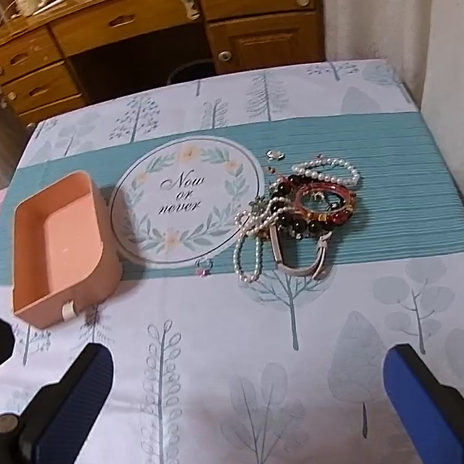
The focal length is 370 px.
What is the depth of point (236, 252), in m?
0.390
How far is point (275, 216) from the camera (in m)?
0.367
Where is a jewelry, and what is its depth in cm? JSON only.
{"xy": [344, 163], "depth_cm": 42.6}
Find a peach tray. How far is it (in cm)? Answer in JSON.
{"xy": [69, 268], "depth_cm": 41.9}
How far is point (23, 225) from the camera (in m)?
0.438
